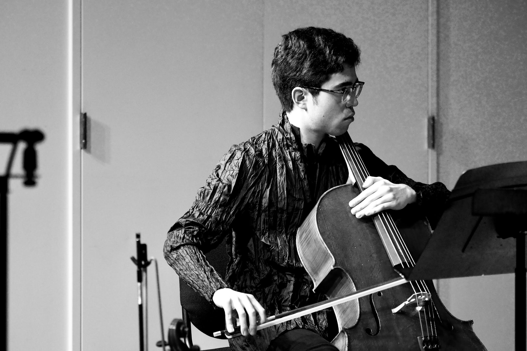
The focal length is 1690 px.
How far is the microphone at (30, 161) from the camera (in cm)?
327.1
